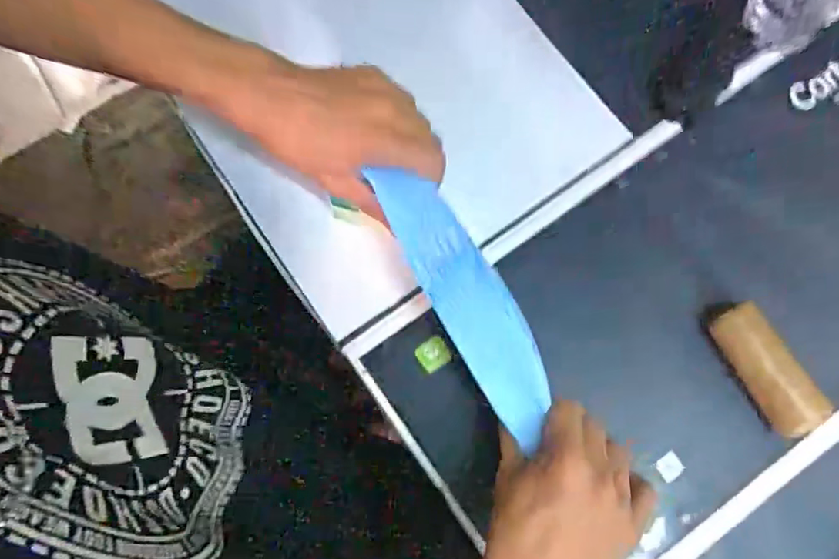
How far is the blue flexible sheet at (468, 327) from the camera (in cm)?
36.7
